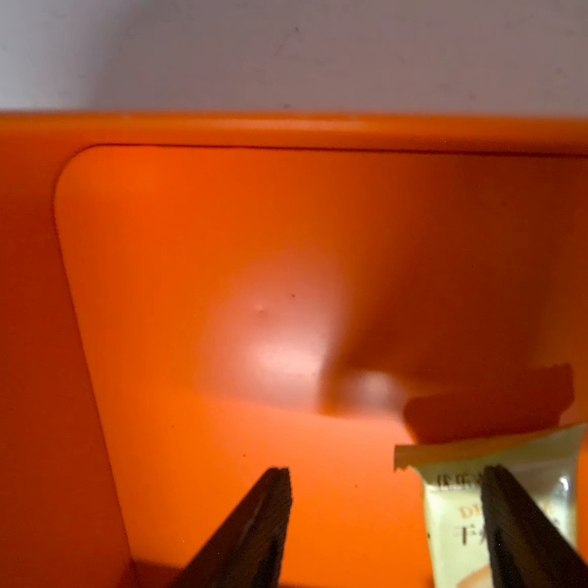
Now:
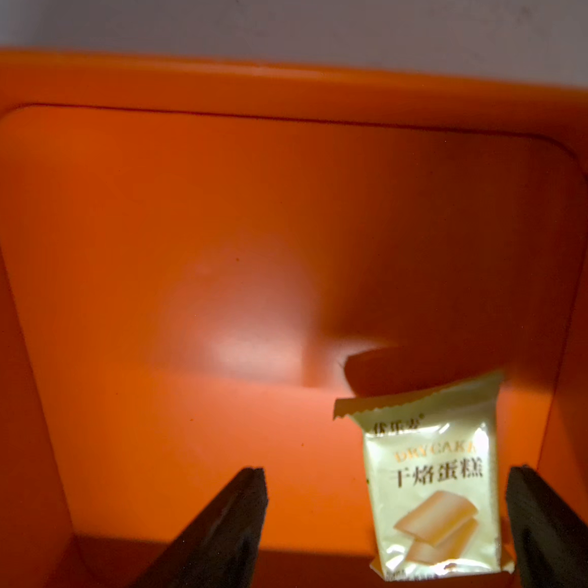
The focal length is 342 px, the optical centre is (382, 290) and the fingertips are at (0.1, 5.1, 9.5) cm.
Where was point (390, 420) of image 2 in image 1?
[455, 472]
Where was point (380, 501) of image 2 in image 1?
[442, 559]
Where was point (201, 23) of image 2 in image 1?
[260, 57]
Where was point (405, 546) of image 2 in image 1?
out of view
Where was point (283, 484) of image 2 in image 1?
[333, 526]
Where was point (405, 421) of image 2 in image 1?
[472, 474]
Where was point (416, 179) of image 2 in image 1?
[481, 207]
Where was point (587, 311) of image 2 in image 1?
out of view
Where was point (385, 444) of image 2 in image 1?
[449, 498]
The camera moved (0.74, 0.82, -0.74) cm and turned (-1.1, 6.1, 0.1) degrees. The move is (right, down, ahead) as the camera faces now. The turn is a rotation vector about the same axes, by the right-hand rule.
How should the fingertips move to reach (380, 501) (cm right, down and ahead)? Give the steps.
In image 1: (442, 559)
Lens distortion: small
Without the rotation = (442, 559) rotated by (1.1, -6.1, -0.1) degrees = (405, 545)
Shift in y = 545 - 501 = 44 px
Pixels from centre = 545 - 290 = 255 px
Depth = (focal length × move down - pixels from centre × move ahead) / shift = (342 × 0.82 - 255 × (-0.74)) / 44 = (280.44 - (-188.7)) / 44 = 469.14 / 44 = 10.7 cm
Right of the camera ≈ -0.1 cm
Down from the camera ≈ 6.2 cm
From the fingertips = (right, down, depth) - fingertips = (-0.1, 6.2, 10.7) - (0.1, 5.1, 9.5) = (-0.2, 1.1, 1.2) cm
Between the fingers? maybe
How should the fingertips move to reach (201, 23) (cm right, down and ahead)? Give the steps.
In image 1: (260, 57)
Lens distortion: small
Without the rotation = (260, 57) rotated by (1.1, -6.1, -0.1) degrees = (215, 36)
Shift in x = 215 - 201 = 14 px
Pixels from centre = 215 - 382 = -167 px
Depth = (focal length × move right - pixels from centre × move ahead) / shift = (342 × 0.74 - (-167) × (-0.74)) / 14 = (253.08 - 123.58) / 14 = 129.5 / 14 = 9.2 cm
Right of the camera ≈ -4.9 cm
Down from the camera ≈ -6.7 cm
From the fingertips = (right, down, depth) - fingertips = (-4.9, -6.7, 9.2) - (0.1, 5.1, 9.5) = (-5.0, -11.8, -0.3) cm
Between the fingers? no
